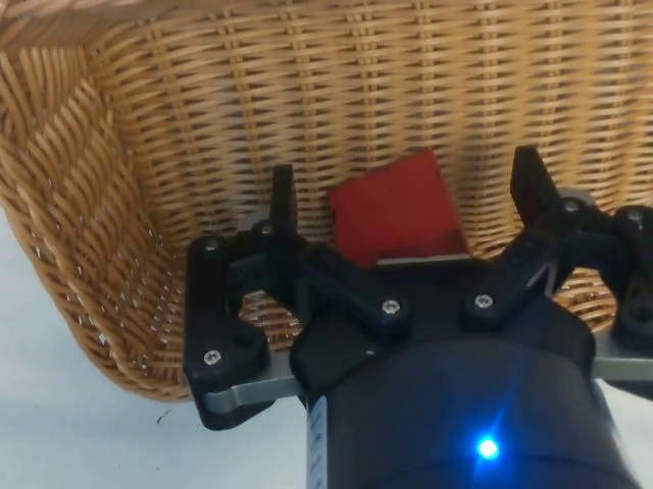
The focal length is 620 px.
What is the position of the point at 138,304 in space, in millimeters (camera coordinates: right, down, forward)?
(-85, 22, 279)

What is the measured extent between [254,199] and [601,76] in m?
0.153

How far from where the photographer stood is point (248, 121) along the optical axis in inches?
10.03

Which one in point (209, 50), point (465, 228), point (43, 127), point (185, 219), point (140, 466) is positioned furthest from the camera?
point (140, 466)

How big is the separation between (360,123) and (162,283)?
12.0 centimetres

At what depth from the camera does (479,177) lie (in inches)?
11.09

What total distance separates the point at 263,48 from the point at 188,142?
0.051 metres

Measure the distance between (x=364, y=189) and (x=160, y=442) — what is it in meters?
0.257

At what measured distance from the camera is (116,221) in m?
0.259

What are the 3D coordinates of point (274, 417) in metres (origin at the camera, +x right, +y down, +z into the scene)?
(-0.036, 0.107, 0.413)

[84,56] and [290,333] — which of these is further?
[290,333]

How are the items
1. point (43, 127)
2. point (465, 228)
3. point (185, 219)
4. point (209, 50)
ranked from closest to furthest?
point (43, 127) < point (209, 50) < point (185, 219) < point (465, 228)

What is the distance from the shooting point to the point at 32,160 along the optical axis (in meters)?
0.211

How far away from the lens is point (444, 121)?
26.2 cm

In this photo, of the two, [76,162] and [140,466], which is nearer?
[76,162]

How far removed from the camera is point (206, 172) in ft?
0.886

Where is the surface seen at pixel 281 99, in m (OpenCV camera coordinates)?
(-0.019, -0.063, 0.250)

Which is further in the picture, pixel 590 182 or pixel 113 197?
pixel 590 182

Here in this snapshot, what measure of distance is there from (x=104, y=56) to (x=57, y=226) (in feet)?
0.215

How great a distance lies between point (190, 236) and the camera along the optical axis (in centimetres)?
29.3

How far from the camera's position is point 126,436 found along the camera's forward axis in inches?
16.30

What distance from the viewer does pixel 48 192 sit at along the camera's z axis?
0.723 ft

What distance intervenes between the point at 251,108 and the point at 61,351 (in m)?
0.196
